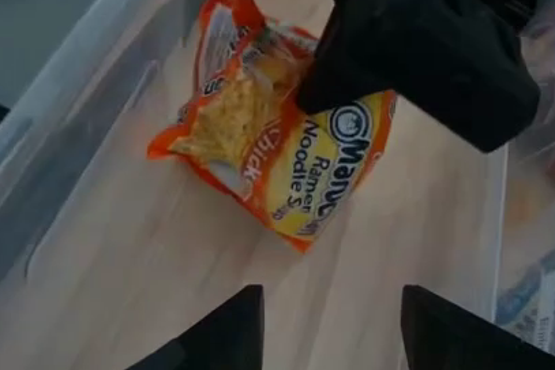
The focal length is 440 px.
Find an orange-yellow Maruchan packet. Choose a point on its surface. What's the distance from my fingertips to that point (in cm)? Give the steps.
Where the fingertips would meet: at (341, 310), depth ~ 11.0 cm
Orange-yellow Maruchan packet: at (287, 159), depth ~ 22.2 cm
Ahead = object depth - fingertip depth = 22.2 - 11.0 = 11.2 cm
Right of the fingertips ~ -1.7 cm
Down from the fingertips ~ -5.6 cm
Distance = sqrt(ahead**2 + right**2 + down**2) = sqrt(11.2**2 + (-1.7)**2 + (-5.6)**2) = 12.6 cm
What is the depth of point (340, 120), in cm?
20.9
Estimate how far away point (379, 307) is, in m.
0.310
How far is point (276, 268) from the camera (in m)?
0.297
